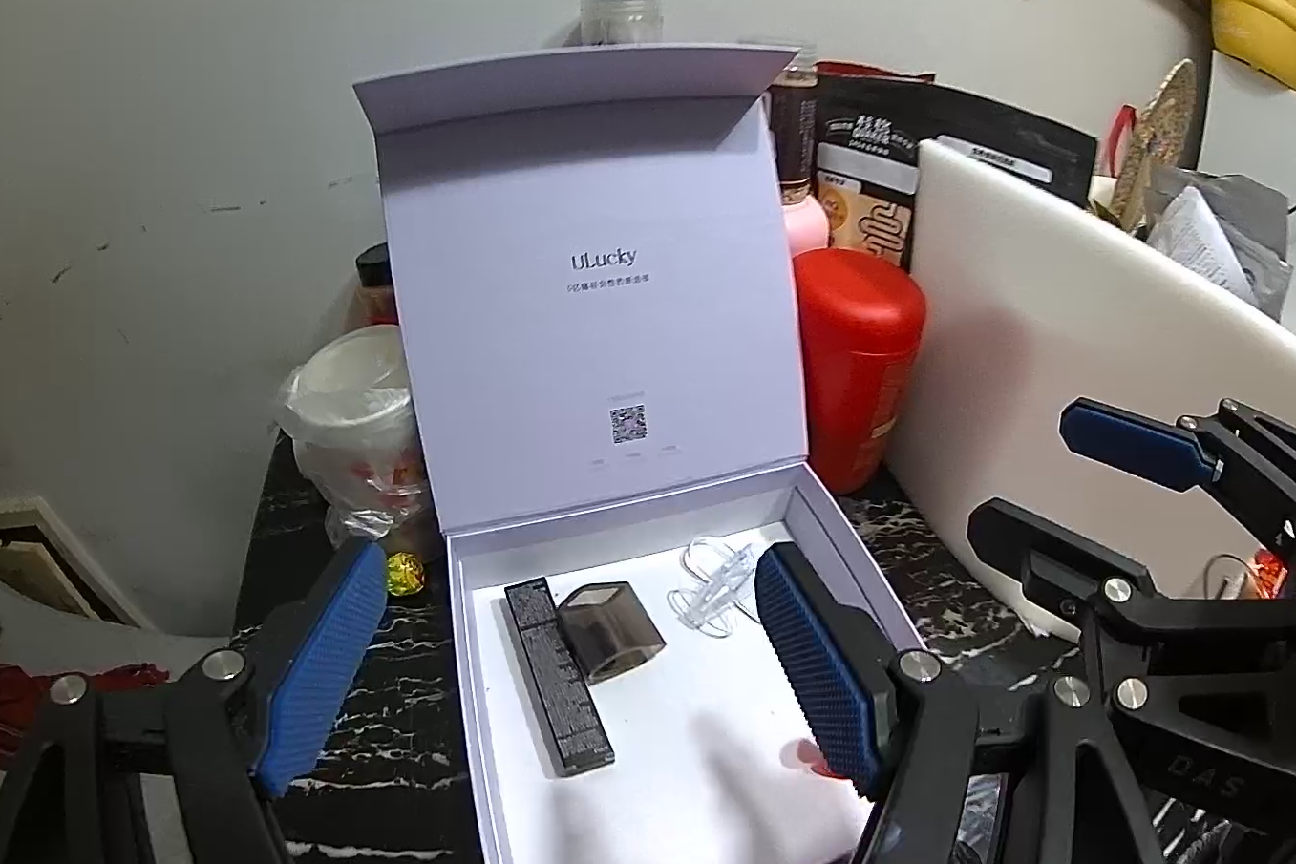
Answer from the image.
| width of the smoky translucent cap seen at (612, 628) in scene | 0.043 metres |
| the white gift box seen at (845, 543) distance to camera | 0.298 metres |
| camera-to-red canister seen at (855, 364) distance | 0.314 metres |
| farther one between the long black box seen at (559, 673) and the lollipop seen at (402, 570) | The lollipop |
